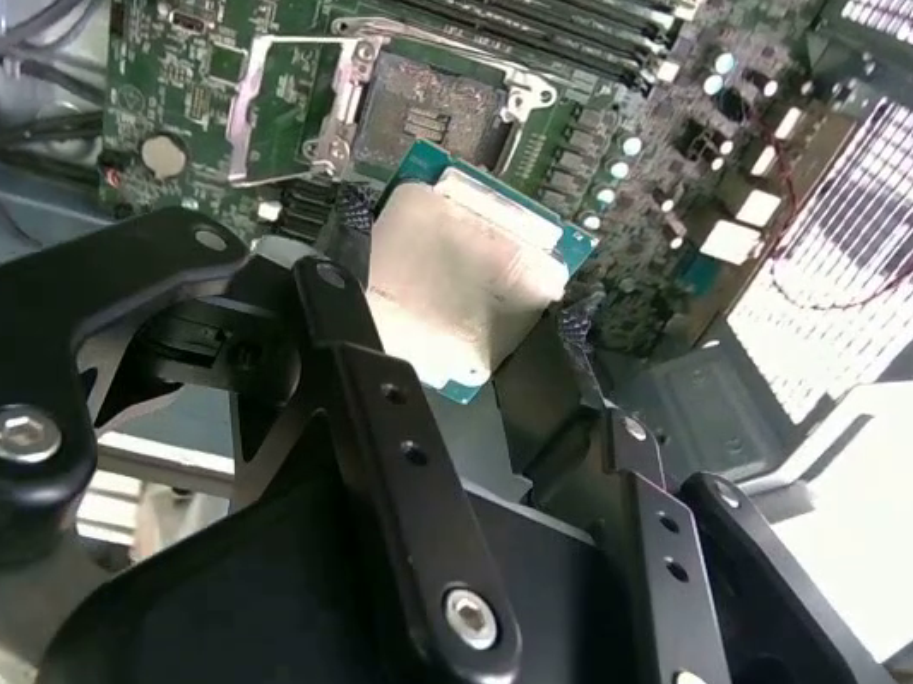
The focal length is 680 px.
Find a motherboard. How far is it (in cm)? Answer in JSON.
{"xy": [595, 62], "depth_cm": 29.3}
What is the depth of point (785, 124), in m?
0.293
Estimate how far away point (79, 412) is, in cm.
6.6
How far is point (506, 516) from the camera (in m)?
0.087
